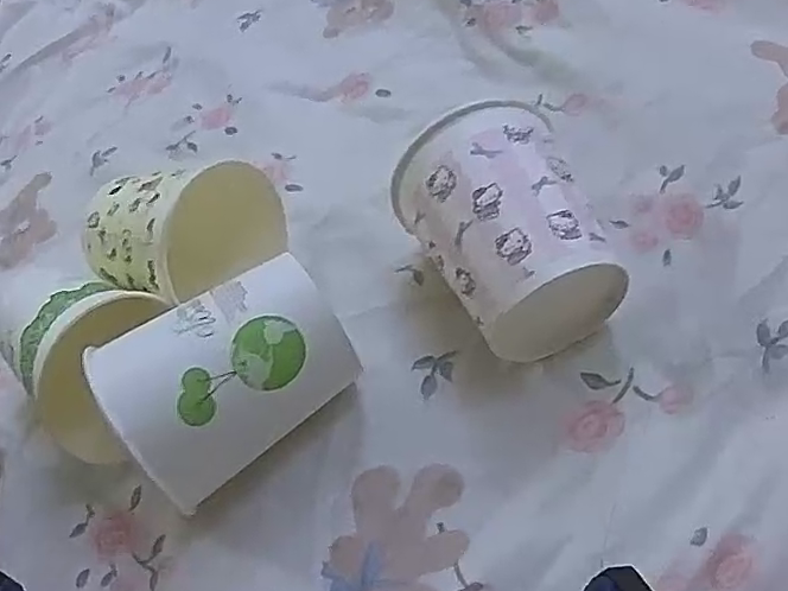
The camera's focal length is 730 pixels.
(1) Find a pink cartoon cup and give the pixel.
Solution: (510, 250)
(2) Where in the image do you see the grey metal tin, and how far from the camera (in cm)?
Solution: I can't tell, because I don't see any grey metal tin.
(3) Where along the depth axis is the floral sheet at (748, 440), counting from the camera in cm?
Solution: roughly 20.3 centimetres
